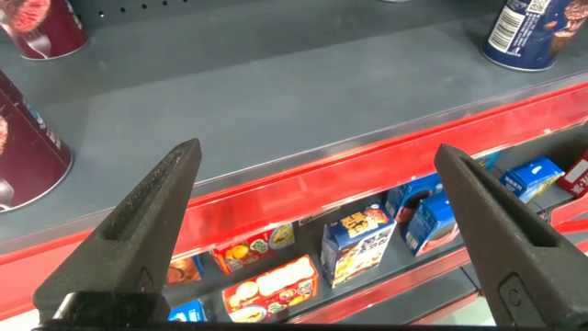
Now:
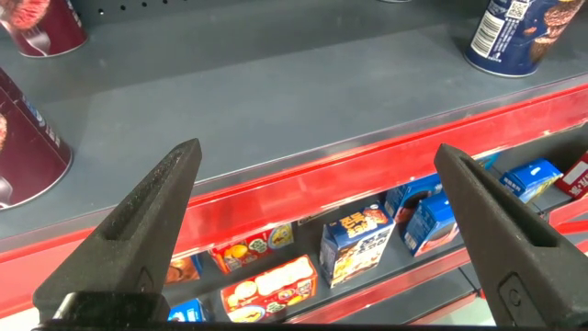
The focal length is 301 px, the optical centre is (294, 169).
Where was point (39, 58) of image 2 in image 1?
[40, 60]
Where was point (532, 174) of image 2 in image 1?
[533, 172]
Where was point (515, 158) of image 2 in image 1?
[517, 157]
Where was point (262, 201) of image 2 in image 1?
[263, 202]
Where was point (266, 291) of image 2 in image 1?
[268, 292]
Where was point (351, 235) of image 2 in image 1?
[352, 235]
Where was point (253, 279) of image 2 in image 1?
[254, 280]
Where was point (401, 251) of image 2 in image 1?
[403, 251]
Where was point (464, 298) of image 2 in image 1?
[466, 297]
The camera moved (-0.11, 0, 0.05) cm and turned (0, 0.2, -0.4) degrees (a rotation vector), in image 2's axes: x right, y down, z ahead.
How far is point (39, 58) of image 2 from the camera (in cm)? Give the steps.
Same point in image 1: (40, 60)
Lens distortion: small
Without the rotation = (40, 60) rotated by (0, -0.2, 0.4) degrees = (39, 58)
Parallax in x = 39 - 39 = 0 px, too small to triangulate
Estimated depth ≈ 31.2 cm
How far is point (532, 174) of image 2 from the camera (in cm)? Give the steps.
Same point in image 1: (533, 172)
Lens distortion: small
Without the rotation = (533, 172) rotated by (0, -0.2, 0.4) degrees = (531, 174)
Parallax in x = 531 - 532 = -1 px, too small to triangulate
Estimated depth ≈ 59.1 cm
